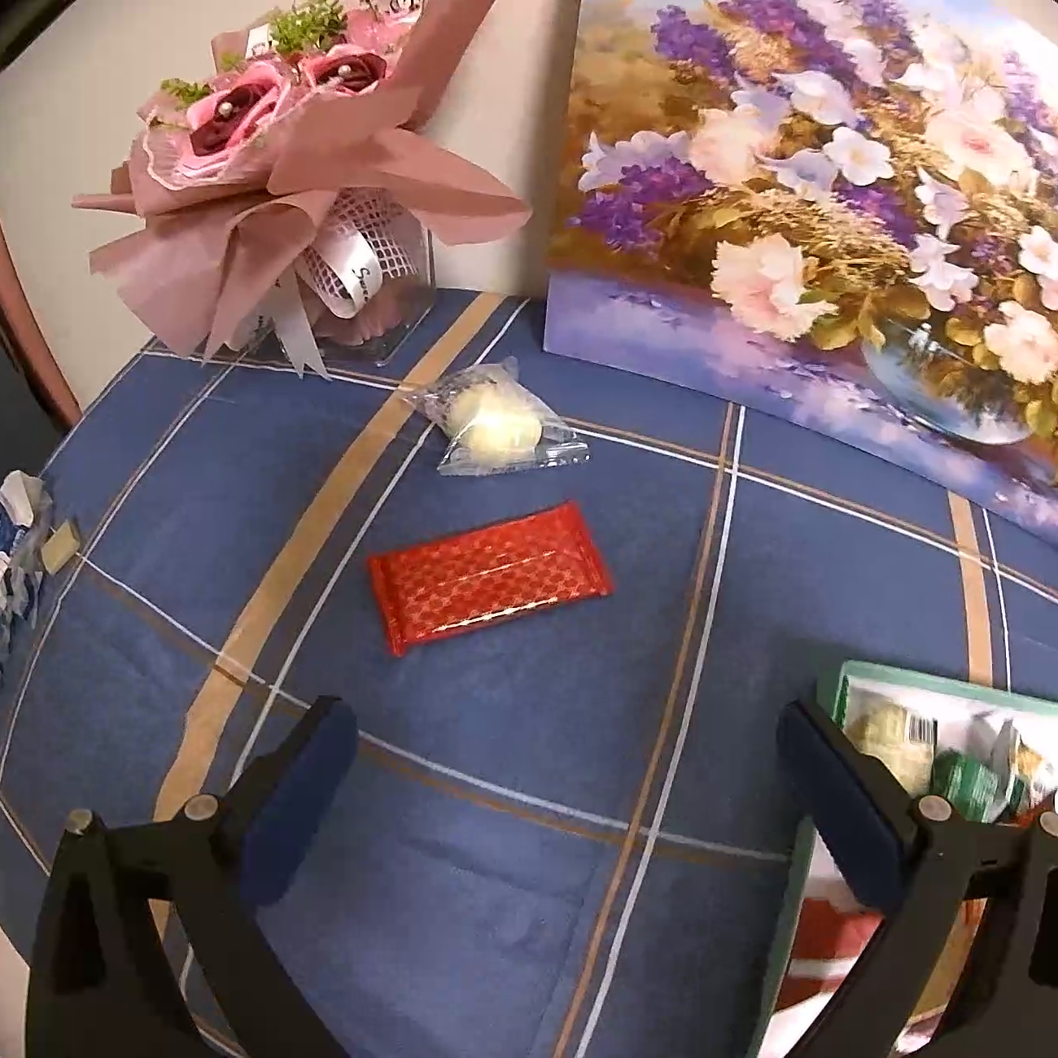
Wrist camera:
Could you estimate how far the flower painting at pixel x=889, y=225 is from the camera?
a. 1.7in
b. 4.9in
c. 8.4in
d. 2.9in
c
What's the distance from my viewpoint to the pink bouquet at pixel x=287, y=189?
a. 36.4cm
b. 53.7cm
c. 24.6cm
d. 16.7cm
d
